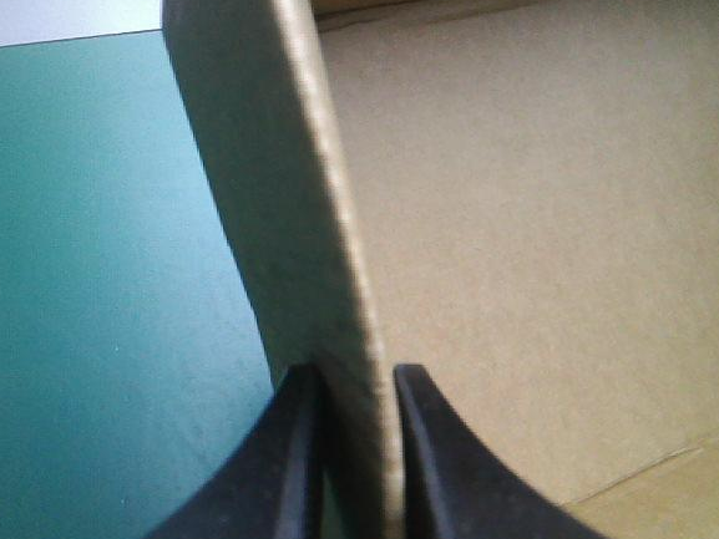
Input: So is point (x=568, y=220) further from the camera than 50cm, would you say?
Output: Nope.
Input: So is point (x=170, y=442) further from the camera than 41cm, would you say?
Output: Nope.
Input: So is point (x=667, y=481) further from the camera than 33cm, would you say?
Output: Nope.
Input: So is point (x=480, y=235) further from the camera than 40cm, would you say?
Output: Nope.
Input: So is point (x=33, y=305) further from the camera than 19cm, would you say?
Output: Yep.
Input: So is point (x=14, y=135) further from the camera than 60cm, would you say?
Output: Nope.
